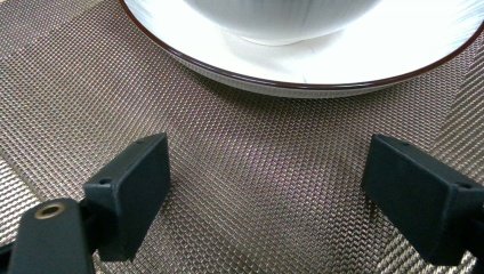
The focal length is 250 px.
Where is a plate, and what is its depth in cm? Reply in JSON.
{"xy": [297, 74], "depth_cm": 12.5}
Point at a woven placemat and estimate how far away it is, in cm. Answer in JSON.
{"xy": [240, 154], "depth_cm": 11.2}
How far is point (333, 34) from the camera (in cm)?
13.7
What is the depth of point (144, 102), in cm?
12.4
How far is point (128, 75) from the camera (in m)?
0.132
